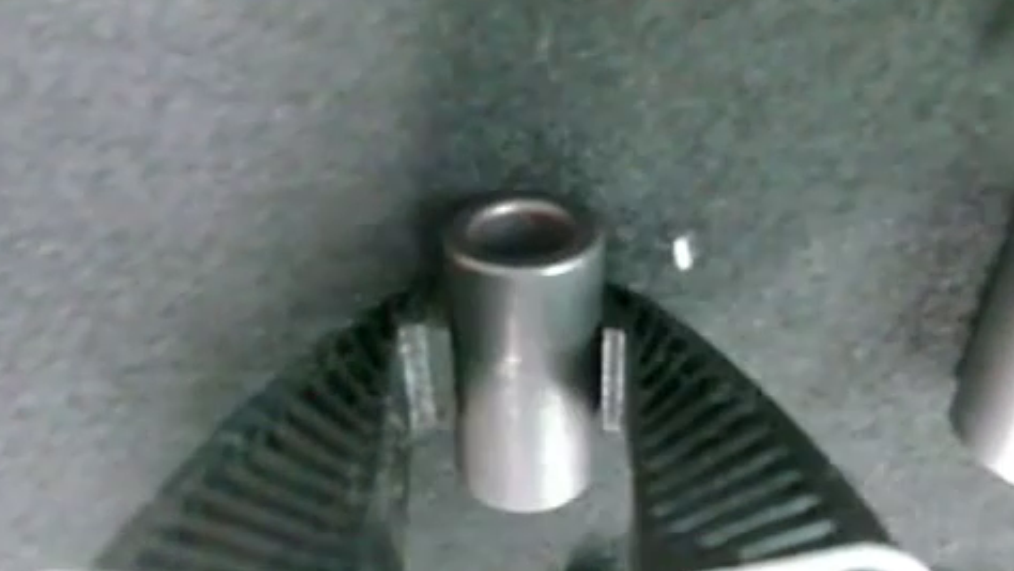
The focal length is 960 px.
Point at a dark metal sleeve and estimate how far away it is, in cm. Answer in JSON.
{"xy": [518, 351], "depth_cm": 10.7}
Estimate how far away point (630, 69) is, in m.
0.108
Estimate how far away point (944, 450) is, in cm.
13.5
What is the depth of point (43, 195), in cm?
11.8
